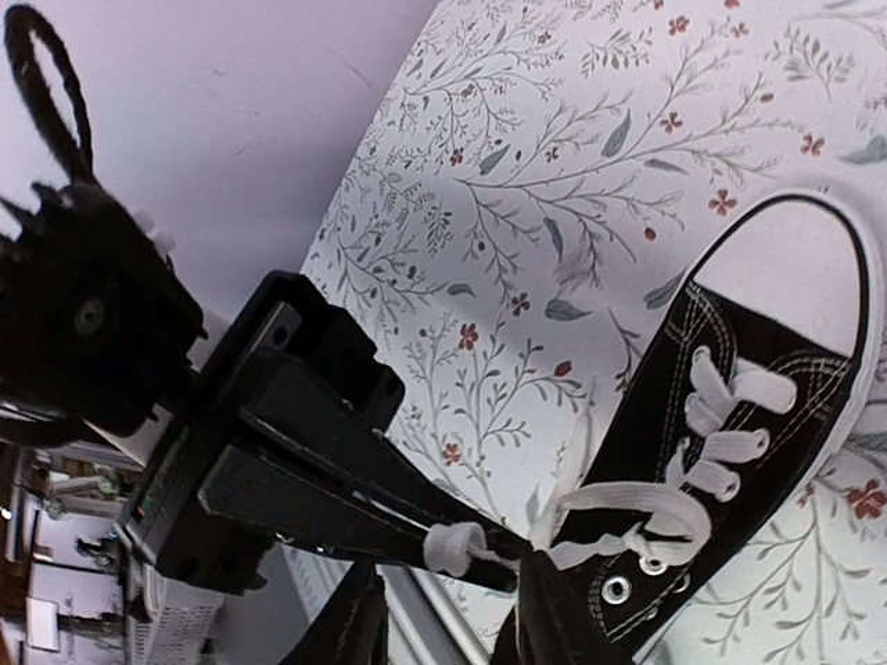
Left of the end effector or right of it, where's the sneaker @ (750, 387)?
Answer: right
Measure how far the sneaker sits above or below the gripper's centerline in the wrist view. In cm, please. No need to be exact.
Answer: up: 2
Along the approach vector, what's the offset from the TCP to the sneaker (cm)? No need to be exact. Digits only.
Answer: 4
